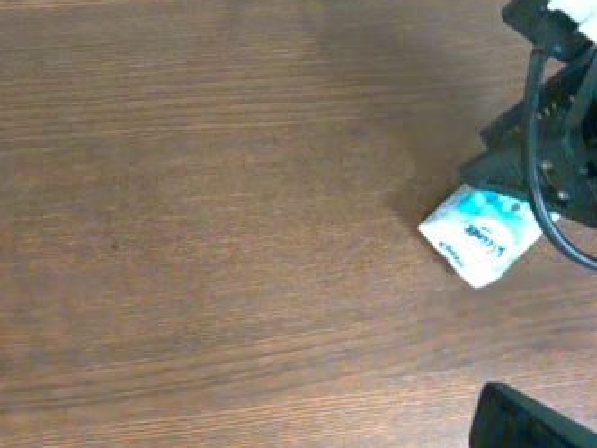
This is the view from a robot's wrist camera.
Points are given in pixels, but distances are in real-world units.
What's the as-the-crow-flies distance from point (542, 427) to point (590, 161)? No need to be exact. Around 25cm, point to point.
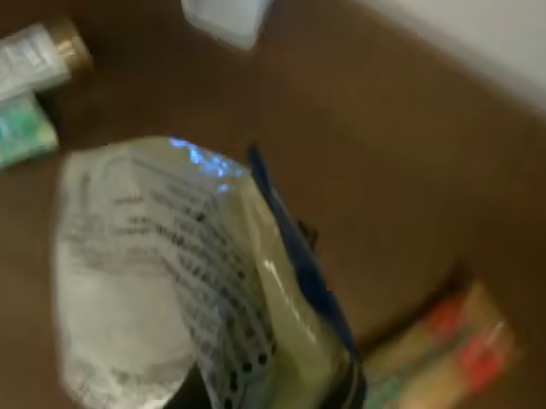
What's the as-the-crow-flies distance from point (527, 136) to point (399, 142)? No need to be exact. Around 18cm, point to point.
